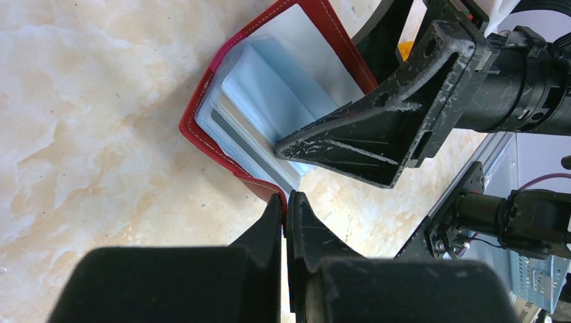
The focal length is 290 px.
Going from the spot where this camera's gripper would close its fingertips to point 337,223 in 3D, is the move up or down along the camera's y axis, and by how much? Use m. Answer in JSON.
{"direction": "down", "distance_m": 0.046}

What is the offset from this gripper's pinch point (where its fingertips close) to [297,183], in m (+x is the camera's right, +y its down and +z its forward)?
(0.005, -0.004, 0.060)

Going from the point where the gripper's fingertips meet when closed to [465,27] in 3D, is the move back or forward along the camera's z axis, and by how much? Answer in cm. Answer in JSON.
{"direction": "back", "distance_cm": 2.1}

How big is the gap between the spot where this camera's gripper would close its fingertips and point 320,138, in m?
0.051

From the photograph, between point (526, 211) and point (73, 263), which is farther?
point (526, 211)

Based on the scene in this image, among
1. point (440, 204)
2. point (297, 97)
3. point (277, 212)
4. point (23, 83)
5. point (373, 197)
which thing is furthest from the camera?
point (440, 204)

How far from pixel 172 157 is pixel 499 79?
7.93 inches

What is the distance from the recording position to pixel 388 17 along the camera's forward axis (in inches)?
7.28

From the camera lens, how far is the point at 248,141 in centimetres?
18.0

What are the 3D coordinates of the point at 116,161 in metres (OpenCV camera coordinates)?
(-0.103, 0.000, 0.171)

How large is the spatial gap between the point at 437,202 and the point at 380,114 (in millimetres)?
347

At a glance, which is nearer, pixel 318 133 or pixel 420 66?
pixel 420 66

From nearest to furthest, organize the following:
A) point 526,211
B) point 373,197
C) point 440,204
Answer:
point 373,197, point 526,211, point 440,204

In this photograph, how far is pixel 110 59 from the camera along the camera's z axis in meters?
0.162

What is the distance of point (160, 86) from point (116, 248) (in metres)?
0.168

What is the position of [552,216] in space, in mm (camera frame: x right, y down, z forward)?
(329, 69, 361)

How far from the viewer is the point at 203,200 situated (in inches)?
8.20

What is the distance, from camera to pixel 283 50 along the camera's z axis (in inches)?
7.41

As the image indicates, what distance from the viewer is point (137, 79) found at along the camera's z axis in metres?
0.172

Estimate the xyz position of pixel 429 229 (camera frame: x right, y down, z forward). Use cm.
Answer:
(20.5, 10.0, 42.8)

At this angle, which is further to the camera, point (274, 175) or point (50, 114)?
point (274, 175)

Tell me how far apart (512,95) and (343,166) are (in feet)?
0.343

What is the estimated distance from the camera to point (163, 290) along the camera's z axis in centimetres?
3.1

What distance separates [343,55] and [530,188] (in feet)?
2.441

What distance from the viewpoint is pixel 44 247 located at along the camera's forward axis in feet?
0.506

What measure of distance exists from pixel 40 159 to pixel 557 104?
284 millimetres

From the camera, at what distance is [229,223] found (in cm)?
22.4
